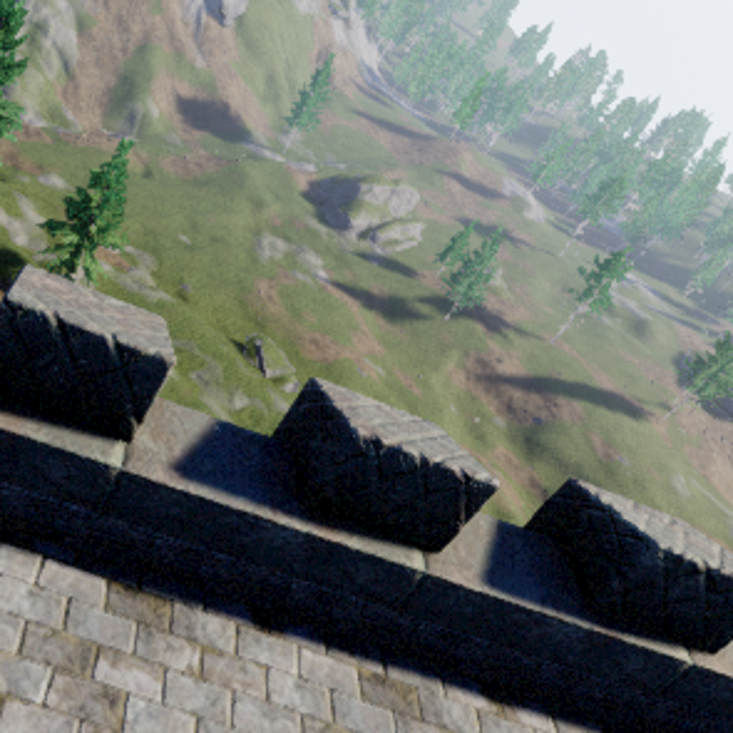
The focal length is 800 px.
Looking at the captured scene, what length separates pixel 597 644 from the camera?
7.95 m

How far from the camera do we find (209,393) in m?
48.5

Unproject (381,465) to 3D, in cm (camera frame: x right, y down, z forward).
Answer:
(5, 74, 667)

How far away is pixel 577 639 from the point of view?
789 centimetres

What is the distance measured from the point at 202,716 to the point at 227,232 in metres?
68.2

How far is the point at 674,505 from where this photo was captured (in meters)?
77.7

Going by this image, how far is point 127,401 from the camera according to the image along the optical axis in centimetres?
600

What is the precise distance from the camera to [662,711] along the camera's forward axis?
28.7ft

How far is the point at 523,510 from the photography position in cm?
6753

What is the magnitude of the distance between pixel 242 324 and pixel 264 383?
32.9 feet

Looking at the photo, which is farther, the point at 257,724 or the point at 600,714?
the point at 600,714

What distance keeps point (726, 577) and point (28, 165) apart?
210ft

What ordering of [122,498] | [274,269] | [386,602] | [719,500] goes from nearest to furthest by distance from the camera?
[122,498], [386,602], [274,269], [719,500]

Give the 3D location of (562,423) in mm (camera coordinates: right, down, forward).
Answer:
(16755, 4380, 79377)

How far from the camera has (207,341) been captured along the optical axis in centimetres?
5301

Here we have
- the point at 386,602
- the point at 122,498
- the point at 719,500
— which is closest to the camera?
the point at 122,498

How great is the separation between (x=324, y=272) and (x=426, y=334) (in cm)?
1135

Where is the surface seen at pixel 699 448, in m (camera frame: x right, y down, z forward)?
(31.88, 7.06, 91.10)

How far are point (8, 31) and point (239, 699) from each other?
1638 inches

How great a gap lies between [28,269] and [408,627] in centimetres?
452

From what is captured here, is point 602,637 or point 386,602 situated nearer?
point 386,602

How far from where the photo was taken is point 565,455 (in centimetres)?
7665
